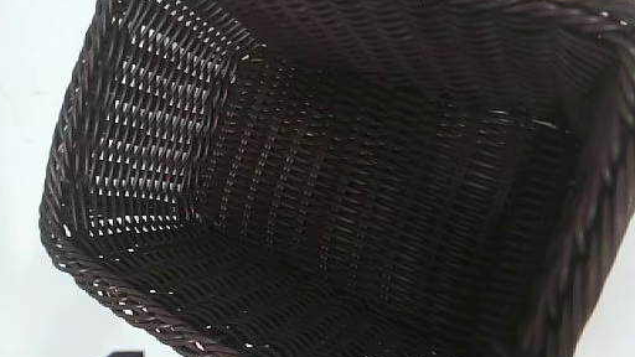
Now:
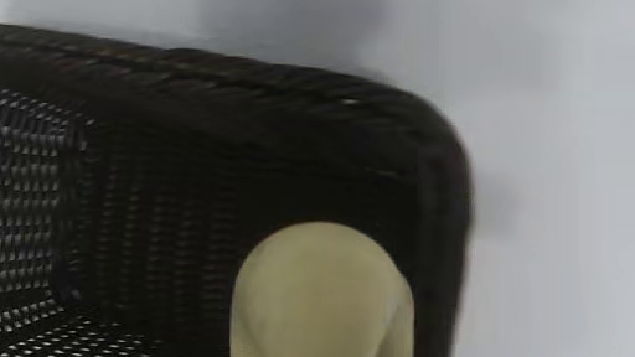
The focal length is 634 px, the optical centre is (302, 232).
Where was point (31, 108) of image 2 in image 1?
[201, 30]
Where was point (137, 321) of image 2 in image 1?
[254, 249]
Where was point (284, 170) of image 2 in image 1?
[432, 118]
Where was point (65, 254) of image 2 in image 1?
[196, 178]
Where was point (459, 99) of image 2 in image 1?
hidden
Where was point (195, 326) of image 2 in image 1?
[312, 259]
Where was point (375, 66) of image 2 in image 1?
hidden
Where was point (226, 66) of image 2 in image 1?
out of view
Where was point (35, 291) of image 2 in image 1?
[163, 205]
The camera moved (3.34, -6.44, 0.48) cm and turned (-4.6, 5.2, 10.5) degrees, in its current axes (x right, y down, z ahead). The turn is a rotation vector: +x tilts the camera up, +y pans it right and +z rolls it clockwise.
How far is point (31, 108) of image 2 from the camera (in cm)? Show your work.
Same point in image 1: (201, 30)
Lens distortion: small
Without the rotation = (201, 30) rotated by (4.6, -5.2, -10.5) degrees = (95, -4)
Disparity in y = -4 - 108 = -112 px
Pixels from centre = -4 - 232 = -236 px
Depth = (focal length * move down - pixels from centre * move ahead) / disparity = (634 * (-6.44) - (-236) * 0.48) / (-112) = (-4082.96 - (-113.28)) / (-112) = -3969.68 / (-112) = 35.4 cm
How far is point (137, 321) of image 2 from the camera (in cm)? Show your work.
Same point in image 1: (254, 249)
Lens distortion: small
Without the rotation = (254, 249) rotated by (4.6, -5.2, -10.5) degrees = (195, 212)
Disparity in y = 212 - 321 = -109 px
Pixels from centre = 212 - 232 = -20 px
Depth = (focal length * move down - pixels from centre * move ahead) / disparity = (634 * (-6.44) - (-20) * 0.48) / (-109) = (-4082.96 - (-9.6)) / (-109) = -4073.36 / (-109) = 37.4 cm
